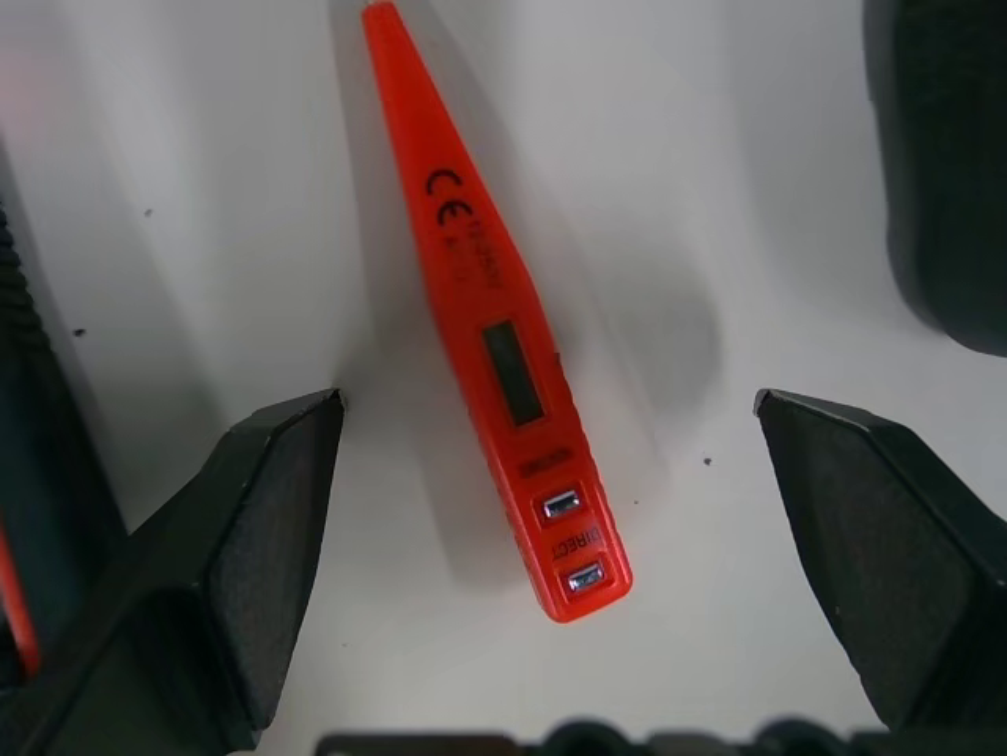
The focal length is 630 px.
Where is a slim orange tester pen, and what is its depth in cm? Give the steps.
Position in the image: (501, 358)
Opposite edges: (437, 324), (535, 289)
Span in pixels = sqrt((535 - 437)**2 + (324 - 289)**2) = 104 px
Real span ~ 1.6 cm
Depth = focal length * real span / span in pixels = 630 * 1.6 / 104 = 9.7 cm
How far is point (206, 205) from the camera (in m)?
0.095
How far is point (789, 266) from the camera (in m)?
0.122
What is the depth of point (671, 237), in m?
0.116
